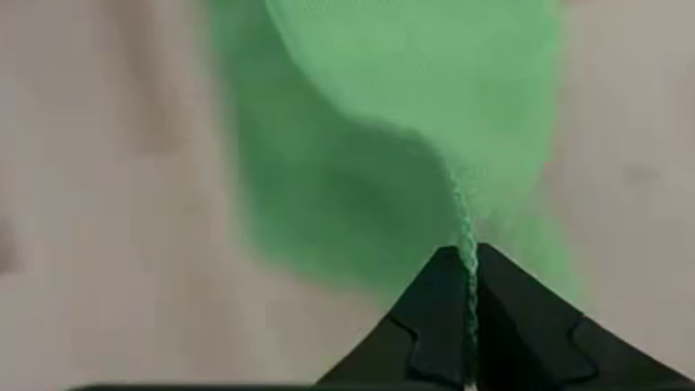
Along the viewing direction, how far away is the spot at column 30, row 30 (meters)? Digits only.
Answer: 0.296
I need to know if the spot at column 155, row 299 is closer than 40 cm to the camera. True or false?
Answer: true
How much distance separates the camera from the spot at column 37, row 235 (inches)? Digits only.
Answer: 11.2
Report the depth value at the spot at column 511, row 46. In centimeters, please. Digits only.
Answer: 26.0
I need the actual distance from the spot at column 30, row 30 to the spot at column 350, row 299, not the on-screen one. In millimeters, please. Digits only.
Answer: 210
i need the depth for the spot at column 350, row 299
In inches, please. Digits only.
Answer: 10.4
